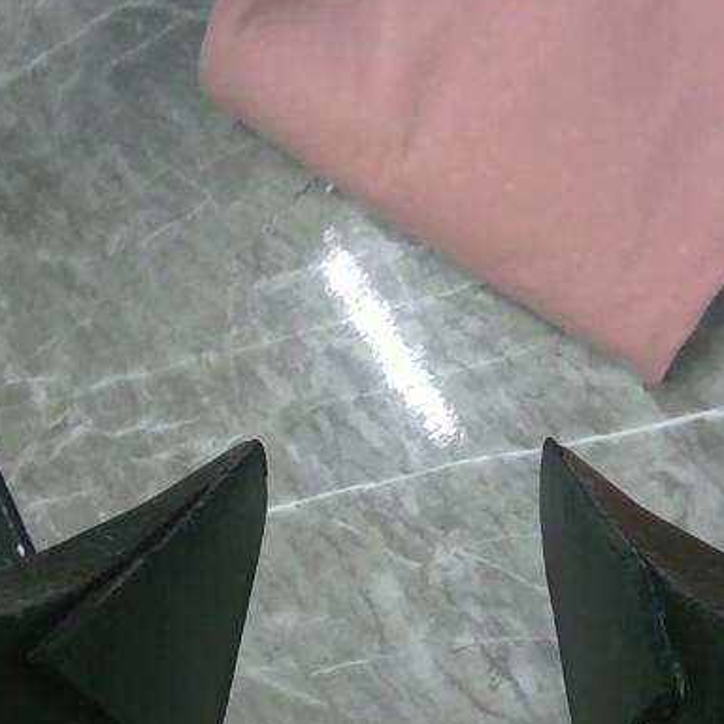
Q: How far away from the fingertips is the t-shirt at (600, 110) (cm)? Roughly is fine.
A: 19 centimetres.
